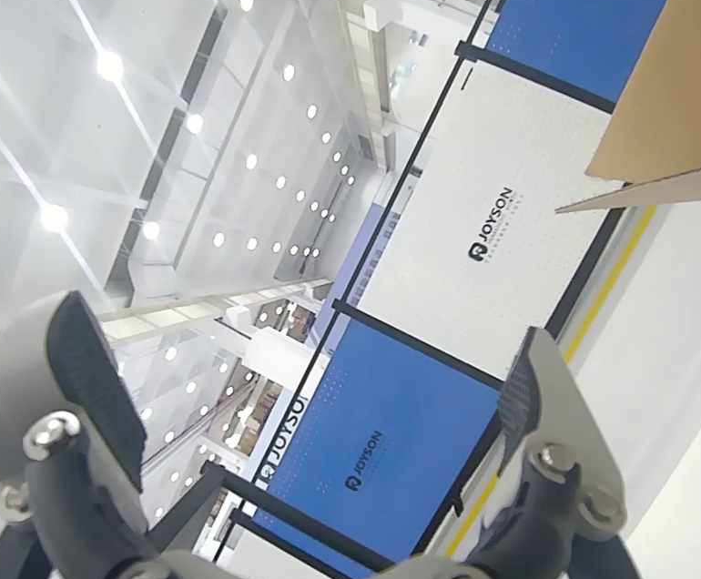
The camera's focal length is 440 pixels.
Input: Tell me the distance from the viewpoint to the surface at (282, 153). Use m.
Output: 13.734 m
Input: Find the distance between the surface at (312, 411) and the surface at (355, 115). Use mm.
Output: 13181 mm
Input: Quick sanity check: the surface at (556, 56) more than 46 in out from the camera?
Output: yes
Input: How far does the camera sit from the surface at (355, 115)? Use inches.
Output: 553.0 in
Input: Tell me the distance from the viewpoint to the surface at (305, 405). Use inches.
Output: 95.6 in
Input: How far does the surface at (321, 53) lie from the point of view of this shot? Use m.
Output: 13.292 m
